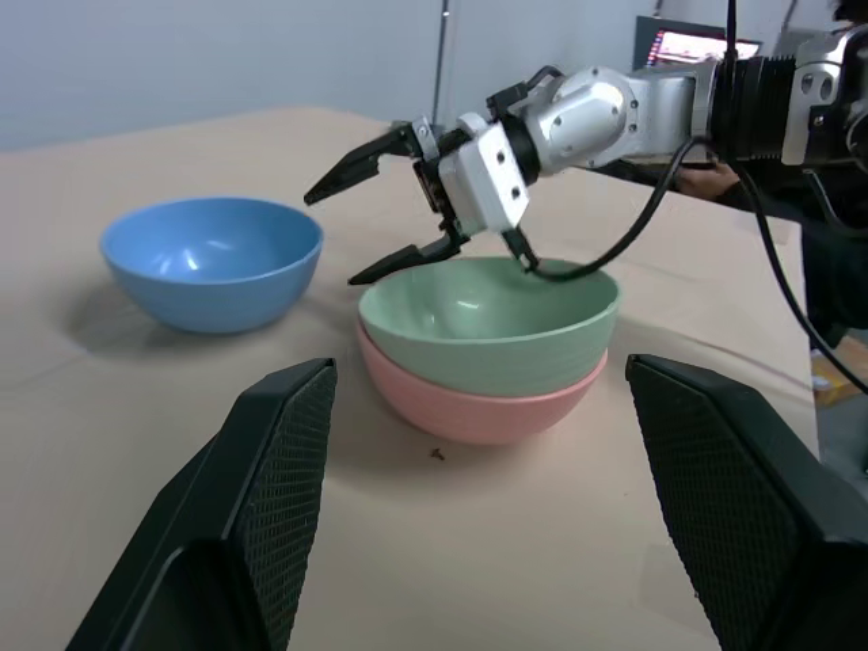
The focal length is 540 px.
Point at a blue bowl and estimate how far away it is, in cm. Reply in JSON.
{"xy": [212, 262], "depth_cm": 39.9}
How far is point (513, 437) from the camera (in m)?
0.264
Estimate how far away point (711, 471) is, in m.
0.072
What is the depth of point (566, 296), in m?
0.328
